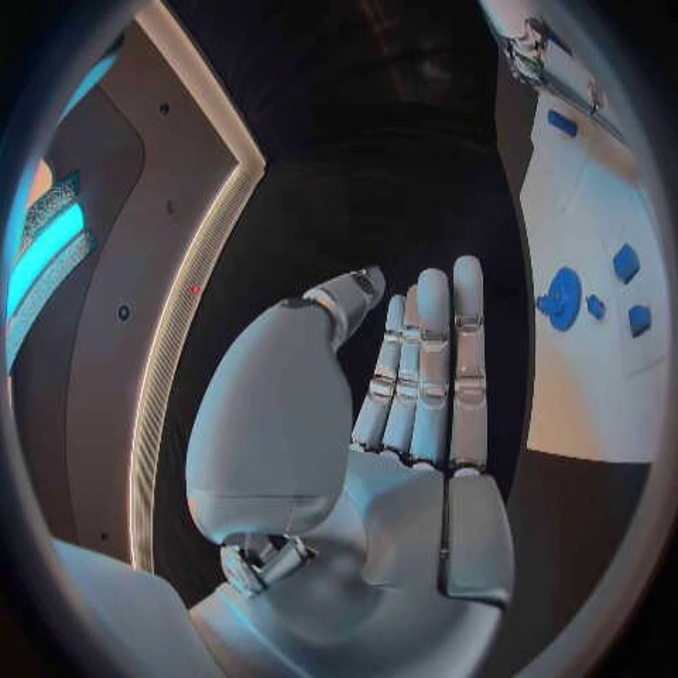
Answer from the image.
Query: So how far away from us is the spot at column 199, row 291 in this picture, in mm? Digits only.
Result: 1085
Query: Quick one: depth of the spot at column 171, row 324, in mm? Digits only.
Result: 1014
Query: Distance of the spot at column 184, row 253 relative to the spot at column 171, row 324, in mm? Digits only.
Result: 393
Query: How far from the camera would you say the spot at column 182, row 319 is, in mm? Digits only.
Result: 1055
